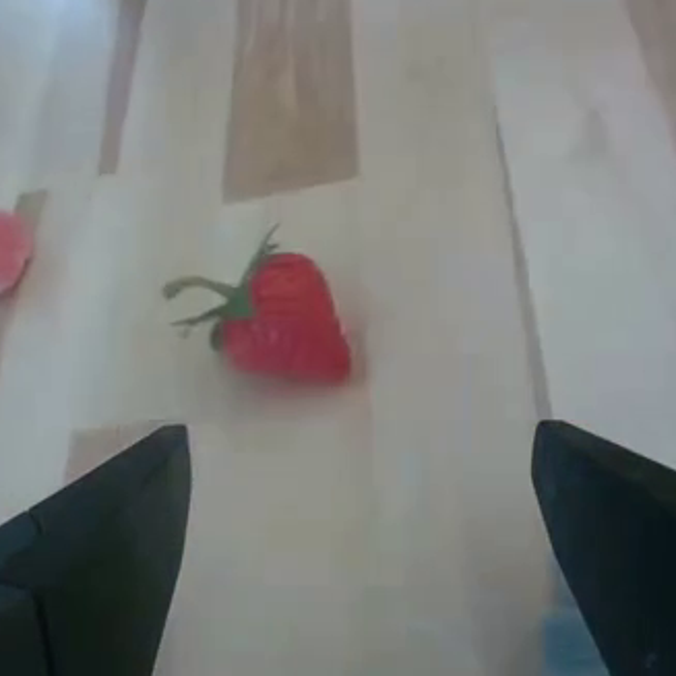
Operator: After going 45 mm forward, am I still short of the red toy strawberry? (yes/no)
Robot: Yes
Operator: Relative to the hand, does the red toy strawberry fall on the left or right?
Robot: Left!
